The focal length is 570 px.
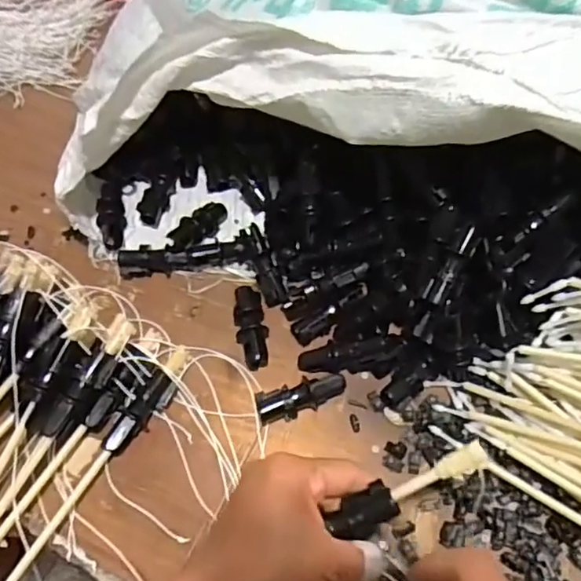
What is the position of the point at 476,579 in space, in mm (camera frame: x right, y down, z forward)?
(86, 134, 264)

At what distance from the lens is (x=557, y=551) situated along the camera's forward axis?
372 millimetres

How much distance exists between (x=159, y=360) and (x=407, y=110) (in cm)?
25.8

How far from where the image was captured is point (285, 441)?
0.417 m

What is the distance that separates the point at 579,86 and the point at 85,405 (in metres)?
0.376

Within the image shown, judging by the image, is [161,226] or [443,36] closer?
[443,36]

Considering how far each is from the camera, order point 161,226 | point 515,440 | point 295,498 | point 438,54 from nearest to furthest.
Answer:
1. point 295,498
2. point 438,54
3. point 515,440
4. point 161,226

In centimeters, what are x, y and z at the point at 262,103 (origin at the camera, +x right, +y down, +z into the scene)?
(-1.9, -12.6, 38.5)

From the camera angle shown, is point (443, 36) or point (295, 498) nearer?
point (295, 498)

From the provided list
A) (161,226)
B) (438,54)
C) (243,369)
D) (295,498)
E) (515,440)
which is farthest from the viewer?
(161,226)

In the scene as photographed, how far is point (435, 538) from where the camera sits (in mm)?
382

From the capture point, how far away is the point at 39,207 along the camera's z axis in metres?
0.519

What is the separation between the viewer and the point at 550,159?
42.4 cm

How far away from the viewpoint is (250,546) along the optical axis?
26.8cm

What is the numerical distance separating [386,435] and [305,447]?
0.196ft

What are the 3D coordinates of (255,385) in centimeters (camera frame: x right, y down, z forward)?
(-2.7, 7.3, 43.5)

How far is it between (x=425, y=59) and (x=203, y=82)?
159 mm

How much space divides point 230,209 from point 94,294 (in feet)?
0.457

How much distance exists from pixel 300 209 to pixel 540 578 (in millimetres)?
303

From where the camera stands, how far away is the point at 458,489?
1.290 feet

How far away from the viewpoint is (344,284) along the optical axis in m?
0.438

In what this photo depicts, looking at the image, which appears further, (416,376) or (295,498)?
(416,376)

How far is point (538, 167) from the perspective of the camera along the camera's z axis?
424 mm
